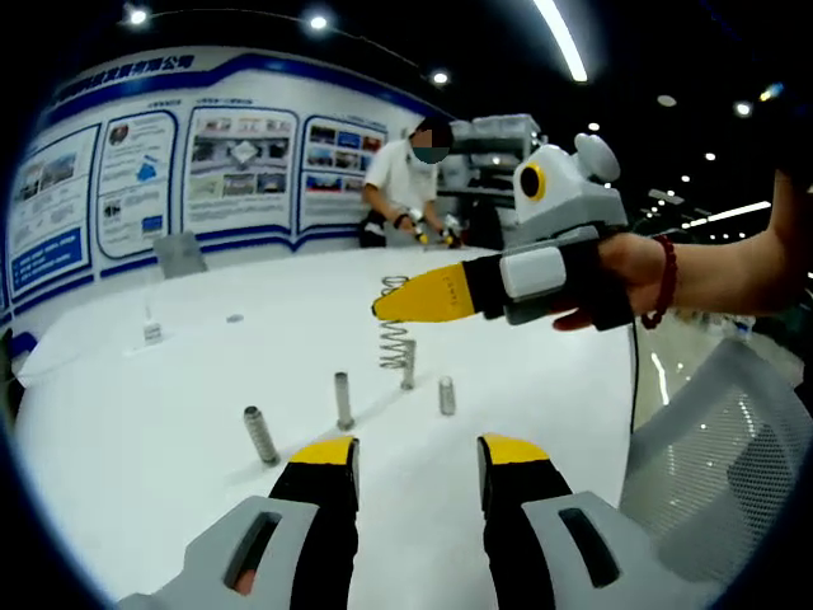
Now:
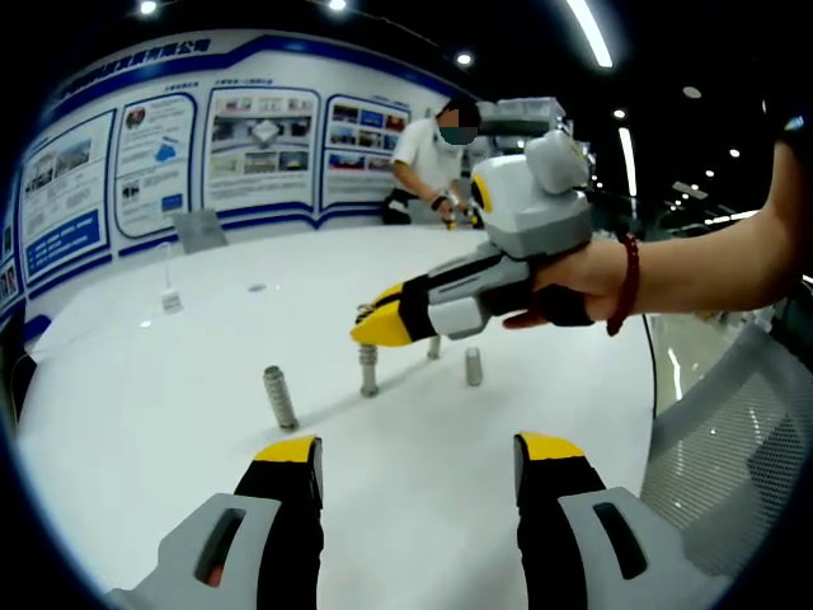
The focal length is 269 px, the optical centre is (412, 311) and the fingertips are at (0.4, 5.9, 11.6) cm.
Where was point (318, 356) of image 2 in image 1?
[295, 390]
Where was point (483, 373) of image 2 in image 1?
[456, 402]
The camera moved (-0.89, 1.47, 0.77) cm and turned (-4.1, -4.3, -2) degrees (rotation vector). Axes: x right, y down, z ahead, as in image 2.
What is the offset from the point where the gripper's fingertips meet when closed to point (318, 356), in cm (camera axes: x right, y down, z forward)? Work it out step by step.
Same point in image 1: (295, 390)
Lens distortion: small
Corrected for the turn = (295, 390) rotated by (4.1, 4.3, 2) degrees = (318, 364)
Shift in y = 364 - 356 = 8 px, too small to triangulate
Depth by eye ≈ 28.0 cm
Right of the camera ≈ -10.4 cm
Down from the camera ≈ 5.0 cm
Offset = (right, down, depth) - fingertips = (-10.4, 5.0, 28.0) - (0.4, 5.9, 11.6) = (-10.8, -0.9, 16.4) cm
Is that point where the fingertips would close? no
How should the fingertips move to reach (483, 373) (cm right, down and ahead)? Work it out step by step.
Same point in image 1: (456, 402)
Lens distortion: too large to triangulate
Depth by eye ≈ 27.3 cm
Right of the camera ≈ 7.5 cm
Down from the camera ≈ 6.6 cm
Offset = (right, down, depth) - fingertips = (7.5, 6.6, 27.3) - (0.4, 5.9, 11.6) = (7.1, 0.7, 15.7) cm
Is that point where the fingertips would close? no
